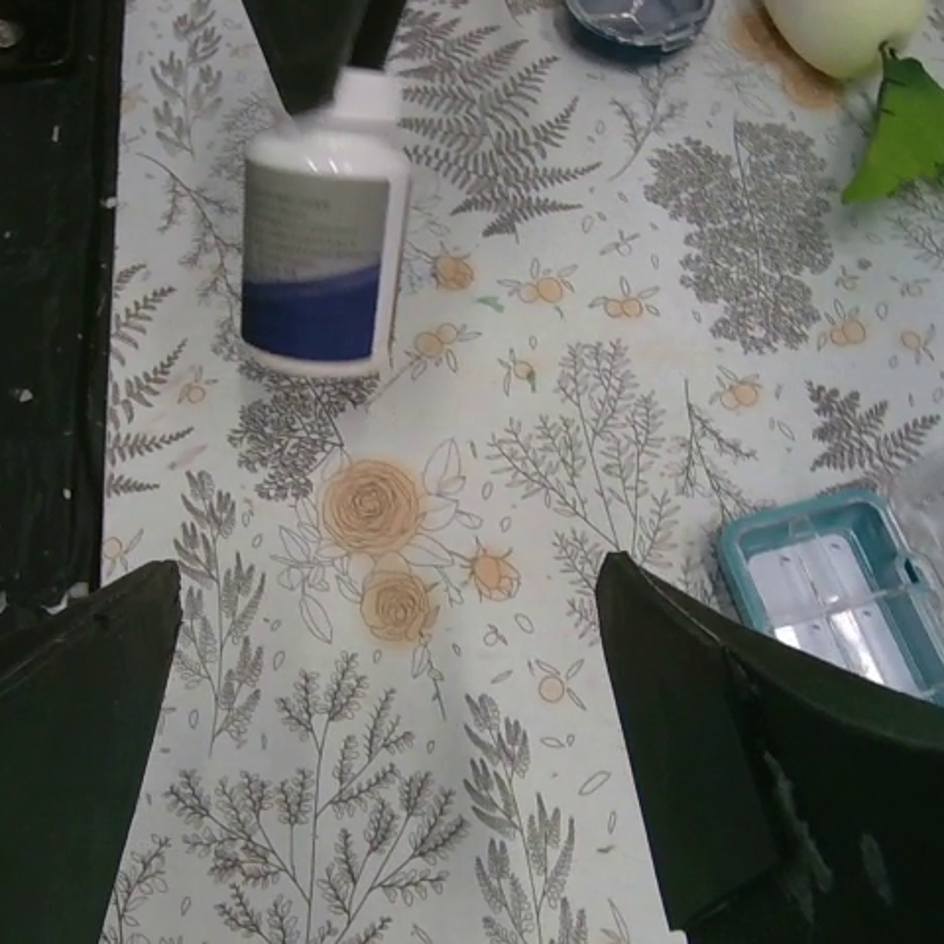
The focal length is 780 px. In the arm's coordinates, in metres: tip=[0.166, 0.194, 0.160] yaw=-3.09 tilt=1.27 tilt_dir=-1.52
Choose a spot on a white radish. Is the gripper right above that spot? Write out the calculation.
White radish: at (838, 38)
Spot straight below the gripper: (398, 686)
Gap right in the picture ≈ 0.205 m
Gap up in the picture ≈ 0.289 m
Picture right, in the arm's axes = (cos(yaw), sin(yaw)) = (cos(-3.09), sin(-3.09)) = (-0.999, -0.052)
Picture up, in the arm's axes = (-sin(yaw), cos(yaw)) = (0.052, -0.999)
Move = gap right × picture right + gap up × picture up = 0.205 × (-0.999, -0.052) + 0.289 × (0.052, -0.999) = (-0.190, -0.299) m
Goal = tip + move = (0.166, 0.194) + (-0.190, -0.299) = (-0.024, -0.105) m
Distance to move = √((-0.190)² + (-0.299)²) = 0.354 m
Lined up (within 0.02 m)? 0.354 ≥ 0.02, so no
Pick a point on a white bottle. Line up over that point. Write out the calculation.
White bottle: at (327, 176)
Spot straight below the gripper: (398, 686)
Gap right in the picture ≈ -0.018 m
Gap up in the picture ≈ 0.118 m
Picture right, in the arm's axes = (cos(yaw), sin(yaw)) = (cos(-3.09), sin(-3.09)) = (-0.999, -0.052)
Picture up, in the arm's axes = (-sin(yaw), cos(yaw)) = (0.052, -0.999)
Move = gap right × picture right + gap up × picture up = -0.018 × (-0.999, -0.052) + 0.118 × (0.052, -0.999) = (0.024, -0.117) m
Goal = tip + move = (0.166, 0.194) + (0.024, -0.117) = (0.190, 0.077) m
Distance to move = √(0.024² + (-0.117)²) = 0.119 m
Lined up already (within 0.02 m)? 0.119 ≥ 0.02, so no
